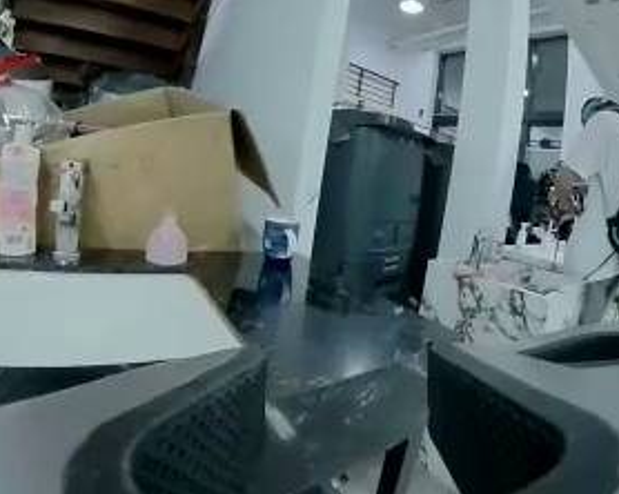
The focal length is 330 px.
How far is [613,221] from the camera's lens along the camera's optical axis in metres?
0.980

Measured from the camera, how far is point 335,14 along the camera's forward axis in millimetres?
955

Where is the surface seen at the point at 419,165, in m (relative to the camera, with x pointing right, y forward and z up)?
(0.513, 1.475, 0.371)

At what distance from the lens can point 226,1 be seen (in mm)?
1875

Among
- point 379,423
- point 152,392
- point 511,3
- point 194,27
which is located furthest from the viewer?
point 194,27

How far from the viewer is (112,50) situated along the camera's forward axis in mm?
2107

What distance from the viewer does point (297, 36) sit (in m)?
1.073

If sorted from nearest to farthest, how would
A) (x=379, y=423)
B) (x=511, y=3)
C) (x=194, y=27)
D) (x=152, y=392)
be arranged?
(x=152, y=392) → (x=379, y=423) → (x=511, y=3) → (x=194, y=27)

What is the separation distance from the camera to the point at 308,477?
1.183 feet

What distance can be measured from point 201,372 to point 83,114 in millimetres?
1149

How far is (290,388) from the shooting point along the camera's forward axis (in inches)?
12.91

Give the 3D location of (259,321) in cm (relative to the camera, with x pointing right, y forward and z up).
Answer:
(-6.8, 46.7, -10.2)

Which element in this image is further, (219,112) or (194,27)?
(194,27)

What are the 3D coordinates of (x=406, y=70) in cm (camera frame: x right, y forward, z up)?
(123.2, 379.3, 226.2)

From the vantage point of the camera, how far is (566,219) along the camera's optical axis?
118.2 cm

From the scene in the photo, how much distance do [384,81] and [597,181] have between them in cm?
326.7

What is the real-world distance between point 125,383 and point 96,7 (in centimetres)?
273.3

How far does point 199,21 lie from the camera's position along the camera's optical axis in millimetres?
1902

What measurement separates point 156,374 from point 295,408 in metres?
0.272

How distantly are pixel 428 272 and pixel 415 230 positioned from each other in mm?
389

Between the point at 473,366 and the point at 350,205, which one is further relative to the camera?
the point at 350,205

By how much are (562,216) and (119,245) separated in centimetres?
154.4
